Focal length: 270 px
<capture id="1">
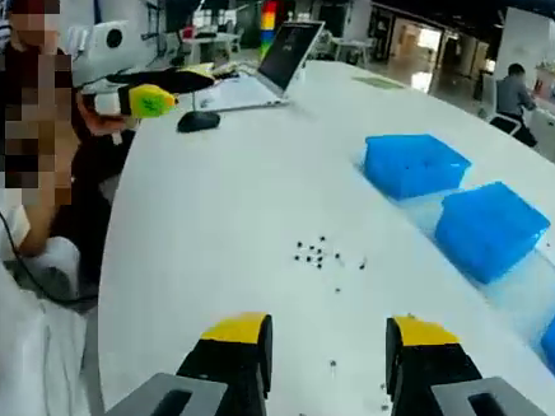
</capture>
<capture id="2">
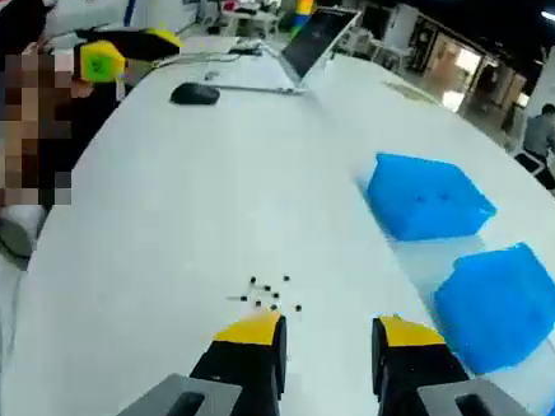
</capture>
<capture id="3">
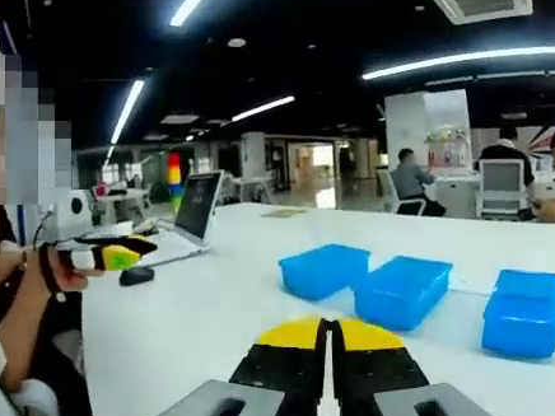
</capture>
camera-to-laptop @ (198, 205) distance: 36 in
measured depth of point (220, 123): 208 in
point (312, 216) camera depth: 50 in
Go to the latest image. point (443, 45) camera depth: 100 in
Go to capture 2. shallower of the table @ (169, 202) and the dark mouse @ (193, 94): The table
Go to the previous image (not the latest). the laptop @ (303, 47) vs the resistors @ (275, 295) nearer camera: The resistors
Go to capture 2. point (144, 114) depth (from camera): 17 in
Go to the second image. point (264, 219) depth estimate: 11 in
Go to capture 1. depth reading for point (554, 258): 10 in
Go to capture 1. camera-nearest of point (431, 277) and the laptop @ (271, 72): Point (431, 277)
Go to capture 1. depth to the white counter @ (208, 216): 14 in
